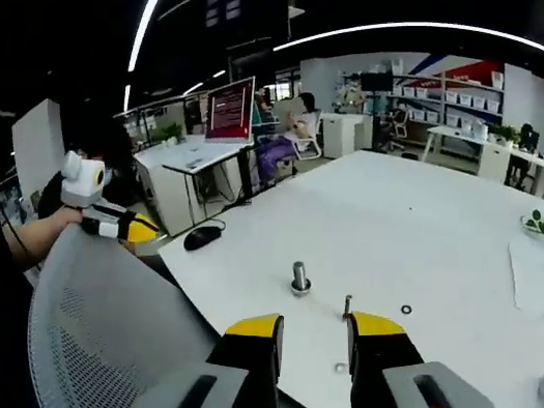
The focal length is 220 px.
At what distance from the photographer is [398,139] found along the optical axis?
4.415 m

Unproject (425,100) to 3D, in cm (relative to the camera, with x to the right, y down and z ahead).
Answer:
(364.1, -268.0, 399.3)

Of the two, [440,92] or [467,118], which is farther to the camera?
[440,92]

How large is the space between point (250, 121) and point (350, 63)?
5979 millimetres

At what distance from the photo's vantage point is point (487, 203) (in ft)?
1.709

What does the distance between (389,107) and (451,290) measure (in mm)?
5681

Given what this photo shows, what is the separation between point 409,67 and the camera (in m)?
4.094

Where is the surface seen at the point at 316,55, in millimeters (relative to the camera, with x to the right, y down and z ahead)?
(1106, -4396, 5251)

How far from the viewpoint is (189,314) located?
36.9cm

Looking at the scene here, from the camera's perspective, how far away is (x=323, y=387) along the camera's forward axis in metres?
0.208

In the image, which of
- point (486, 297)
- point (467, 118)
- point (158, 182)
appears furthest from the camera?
point (467, 118)

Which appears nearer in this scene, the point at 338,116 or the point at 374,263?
the point at 374,263

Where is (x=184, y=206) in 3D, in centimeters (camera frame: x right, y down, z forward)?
(-94.2, 1.6, 223.1)

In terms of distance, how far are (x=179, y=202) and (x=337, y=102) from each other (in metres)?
4.679

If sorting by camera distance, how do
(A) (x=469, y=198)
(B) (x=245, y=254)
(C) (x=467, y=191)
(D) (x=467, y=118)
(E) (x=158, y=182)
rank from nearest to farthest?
(B) (x=245, y=254), (A) (x=469, y=198), (C) (x=467, y=191), (E) (x=158, y=182), (D) (x=467, y=118)

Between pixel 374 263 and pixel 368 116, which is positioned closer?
pixel 374 263

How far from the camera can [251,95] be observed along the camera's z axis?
0.724 m

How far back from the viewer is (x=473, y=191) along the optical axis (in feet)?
2.043

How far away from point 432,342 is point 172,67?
21.007 feet

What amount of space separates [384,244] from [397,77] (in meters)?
6.104

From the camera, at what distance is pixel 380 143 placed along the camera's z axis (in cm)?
410.9

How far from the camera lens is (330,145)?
385.6 centimetres

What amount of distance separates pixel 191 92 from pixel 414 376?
6367 mm
